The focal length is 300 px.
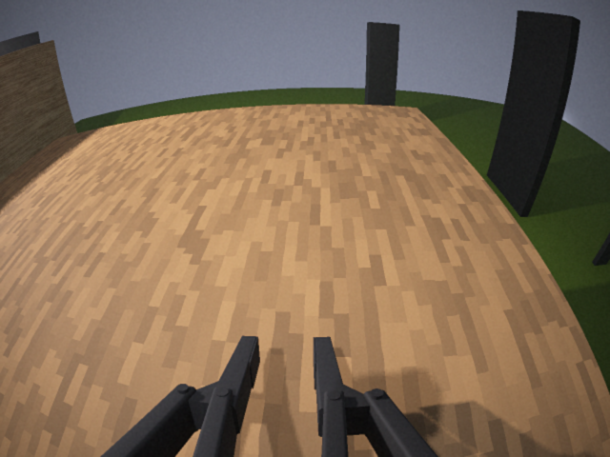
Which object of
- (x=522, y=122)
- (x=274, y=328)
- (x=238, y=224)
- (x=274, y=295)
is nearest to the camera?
(x=274, y=328)

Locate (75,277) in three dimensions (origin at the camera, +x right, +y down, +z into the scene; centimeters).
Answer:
(-22.0, 4.7, 22.4)

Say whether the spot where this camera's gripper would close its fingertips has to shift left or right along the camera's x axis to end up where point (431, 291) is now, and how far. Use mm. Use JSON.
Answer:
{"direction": "right", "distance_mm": 104}

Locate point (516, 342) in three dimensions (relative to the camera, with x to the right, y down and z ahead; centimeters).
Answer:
(15.0, 8.1, 16.3)

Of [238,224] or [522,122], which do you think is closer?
[238,224]

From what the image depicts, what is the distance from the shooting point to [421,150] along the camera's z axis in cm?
40.5

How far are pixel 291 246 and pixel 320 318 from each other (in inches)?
3.05

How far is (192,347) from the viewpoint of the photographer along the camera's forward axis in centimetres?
17.7

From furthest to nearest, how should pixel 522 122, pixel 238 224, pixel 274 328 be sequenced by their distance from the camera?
pixel 522 122 → pixel 238 224 → pixel 274 328

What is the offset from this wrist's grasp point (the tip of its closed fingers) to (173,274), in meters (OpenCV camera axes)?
(-0.100, -0.022, 0.090)

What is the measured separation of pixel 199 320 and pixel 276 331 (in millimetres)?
56

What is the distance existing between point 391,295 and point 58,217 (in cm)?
41.6

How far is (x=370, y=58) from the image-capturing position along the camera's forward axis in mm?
2104

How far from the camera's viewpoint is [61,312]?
190 millimetres

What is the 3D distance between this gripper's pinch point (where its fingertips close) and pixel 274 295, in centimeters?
7.4

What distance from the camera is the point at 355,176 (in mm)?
344

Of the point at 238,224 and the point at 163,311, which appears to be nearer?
the point at 163,311

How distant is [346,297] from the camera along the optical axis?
0.21 metres

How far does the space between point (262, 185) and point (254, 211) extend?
2.07 inches

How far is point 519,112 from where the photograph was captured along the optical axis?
1.38 meters

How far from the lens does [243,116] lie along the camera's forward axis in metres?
0.56

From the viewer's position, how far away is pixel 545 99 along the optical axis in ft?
3.66

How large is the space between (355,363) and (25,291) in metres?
0.32

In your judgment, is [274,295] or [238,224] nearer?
[274,295]

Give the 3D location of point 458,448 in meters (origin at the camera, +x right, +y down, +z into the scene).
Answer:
(0.084, 0.121, 0.116)

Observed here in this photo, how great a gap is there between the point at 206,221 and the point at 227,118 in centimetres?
34.9
